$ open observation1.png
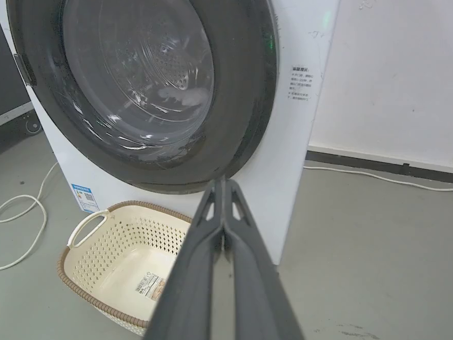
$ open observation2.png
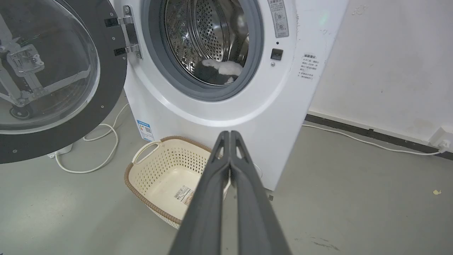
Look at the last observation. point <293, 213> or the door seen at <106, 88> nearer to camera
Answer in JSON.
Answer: {"estimate": "door seen at <106, 88>"}
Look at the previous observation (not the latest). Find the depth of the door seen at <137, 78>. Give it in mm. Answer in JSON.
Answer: {"estimate_mm": 508}
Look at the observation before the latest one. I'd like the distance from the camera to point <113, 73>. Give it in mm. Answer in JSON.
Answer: {"estimate_mm": 519}
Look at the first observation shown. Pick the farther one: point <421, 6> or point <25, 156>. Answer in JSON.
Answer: {"estimate": "point <25, 156>"}
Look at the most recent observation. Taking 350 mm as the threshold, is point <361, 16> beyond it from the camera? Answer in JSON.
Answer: {"estimate": true}
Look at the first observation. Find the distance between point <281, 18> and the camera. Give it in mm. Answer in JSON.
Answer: {"estimate_mm": 356}
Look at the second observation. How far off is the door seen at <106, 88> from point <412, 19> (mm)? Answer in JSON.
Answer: {"estimate_mm": 1085}
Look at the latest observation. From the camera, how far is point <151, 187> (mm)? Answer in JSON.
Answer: {"estimate_mm": 636}
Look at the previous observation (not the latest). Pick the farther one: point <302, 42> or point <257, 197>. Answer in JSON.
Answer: {"estimate": "point <257, 197>"}
